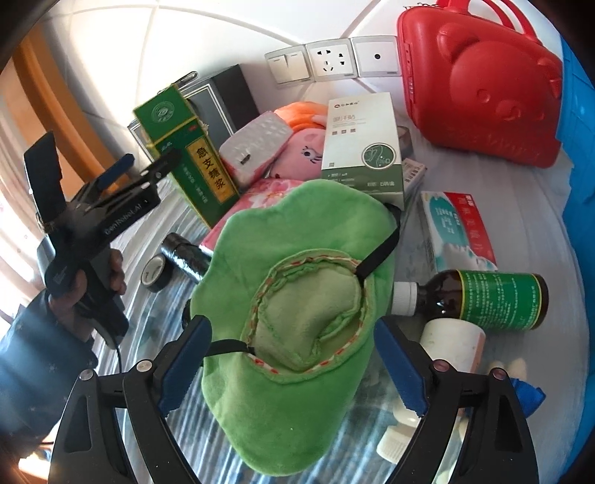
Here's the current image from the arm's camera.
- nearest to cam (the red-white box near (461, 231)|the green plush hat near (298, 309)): the green plush hat
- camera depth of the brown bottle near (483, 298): 11.7 centimetres
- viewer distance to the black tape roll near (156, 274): 26.0 centimetres
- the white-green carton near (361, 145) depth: 19.6 centimetres
